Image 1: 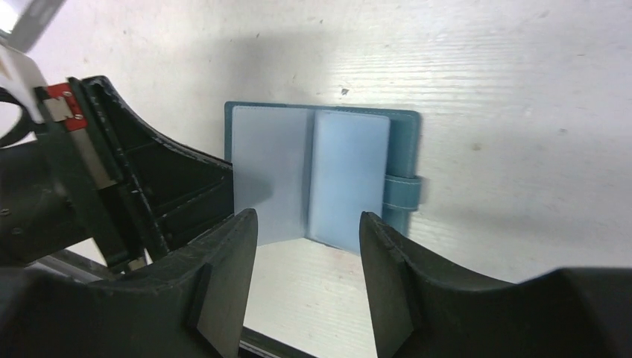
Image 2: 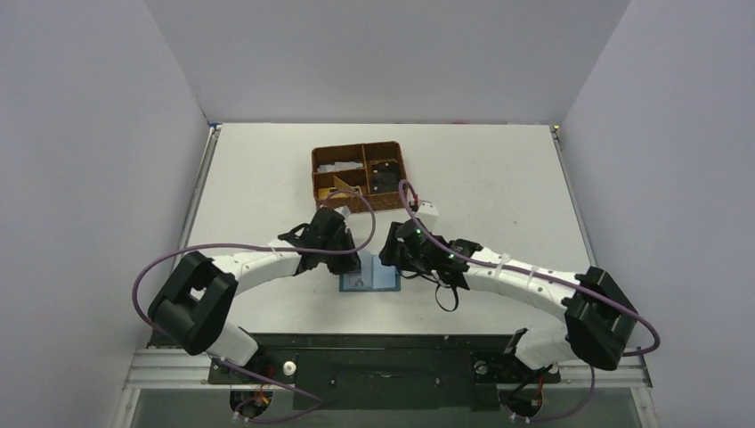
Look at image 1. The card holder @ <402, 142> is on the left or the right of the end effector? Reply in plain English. Right, as far as I can tell.
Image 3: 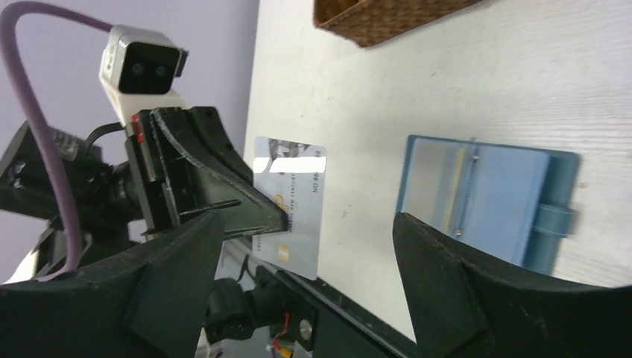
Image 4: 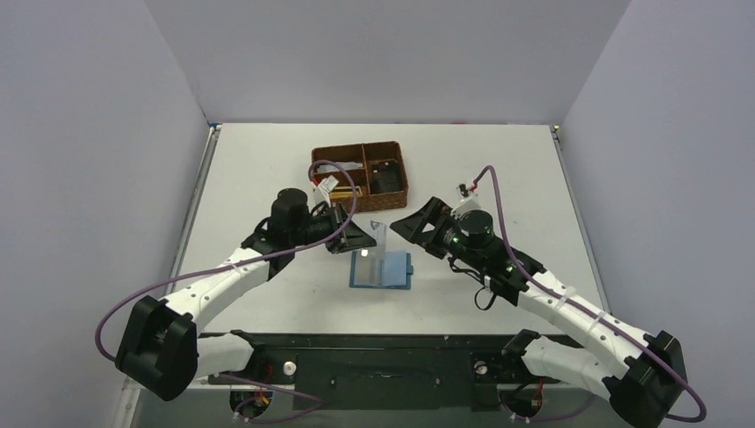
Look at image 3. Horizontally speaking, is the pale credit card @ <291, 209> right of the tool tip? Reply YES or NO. NO
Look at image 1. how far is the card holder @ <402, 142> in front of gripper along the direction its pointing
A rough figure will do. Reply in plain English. Estimated 7 centimeters.
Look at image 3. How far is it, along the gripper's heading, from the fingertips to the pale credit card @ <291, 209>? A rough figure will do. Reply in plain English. Looks like 3 centimeters.
